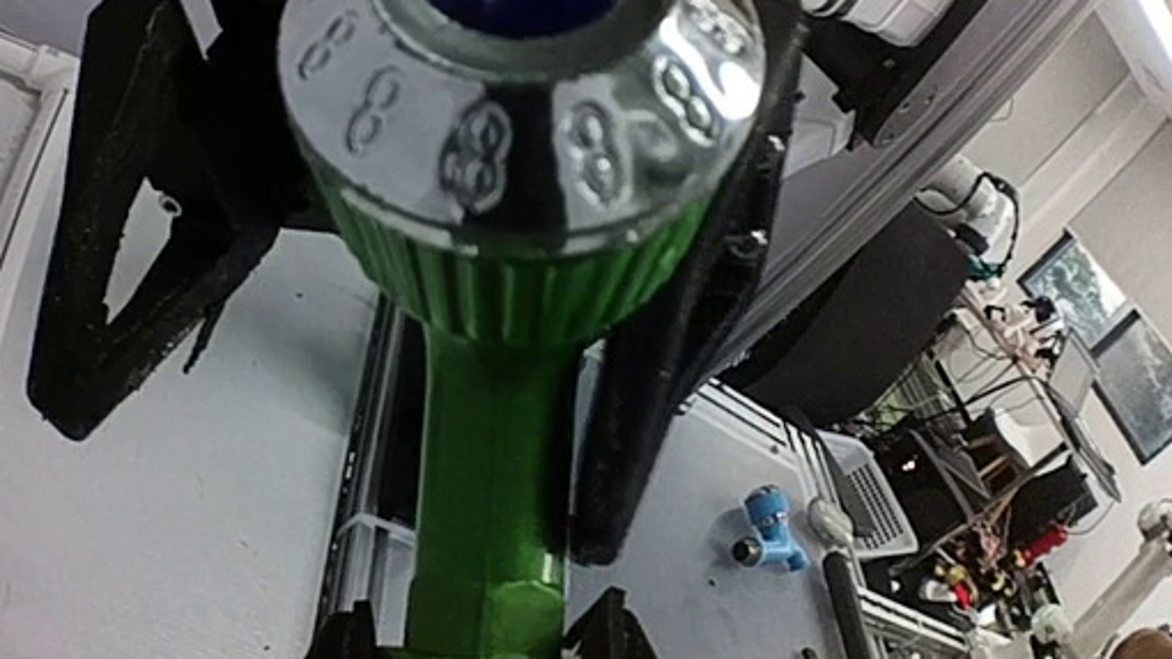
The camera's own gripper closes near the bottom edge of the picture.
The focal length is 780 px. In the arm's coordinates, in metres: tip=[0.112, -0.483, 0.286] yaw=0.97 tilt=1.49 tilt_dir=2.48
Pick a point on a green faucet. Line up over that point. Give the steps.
Green faucet: at (502, 327)
Going straight down, the gripper lands at: (488, 638)
Offset right in the picture ≈ -0.025 m
Offset up in the picture ≈ 0.011 m
Picture right, in the arm's axes = (cos(yaw), sin(yaw)) = (cos(0.97), sin(0.97)) = (0.565, 0.825)
Picture up, in the arm's axes = (-sin(yaw), cos(yaw)) = (-0.825, 0.565)
Move = offset right · picture right + offset up · picture up = -0.025 · (0.565, 0.825) + 0.011 · (-0.825, 0.565) = (-0.023, -0.014) m
Goal = tip + move = (0.112, -0.483) + (-0.023, -0.014) = (0.089, -0.497) m
Distance to move = √((-0.023)² + (-0.014)²) = 0.027 m
Lined up before moving (within 0.02 m)? 0.027 ≥ 0.02, so no
